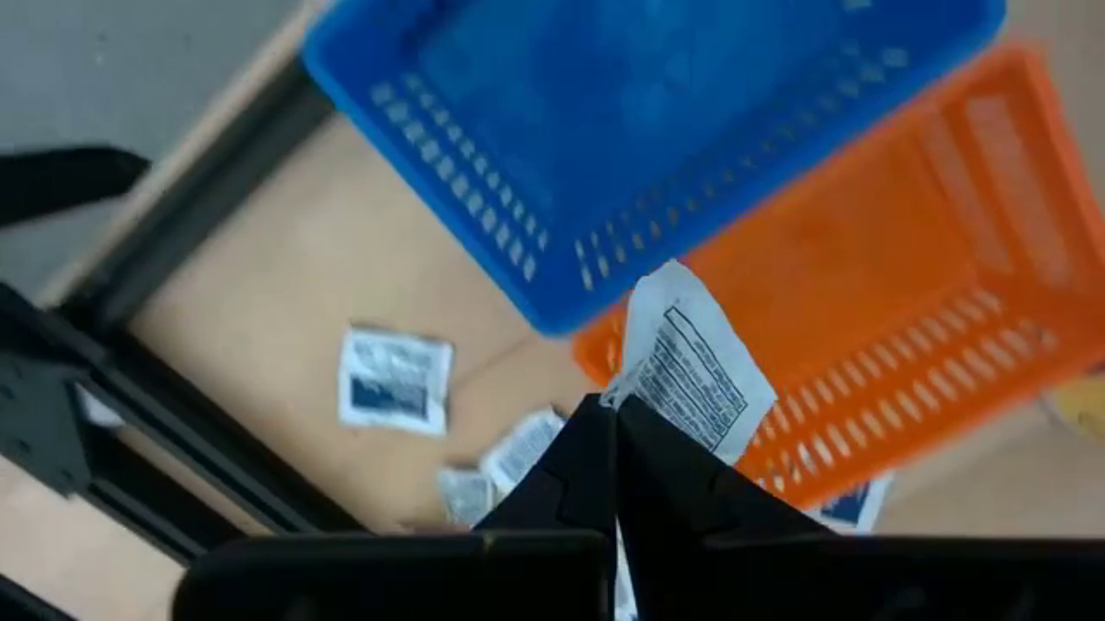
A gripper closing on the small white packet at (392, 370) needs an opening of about 4.8 centimetres.
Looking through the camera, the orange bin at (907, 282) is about 22.2 centimetres away.
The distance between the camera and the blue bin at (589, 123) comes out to 20.0 centimetres.
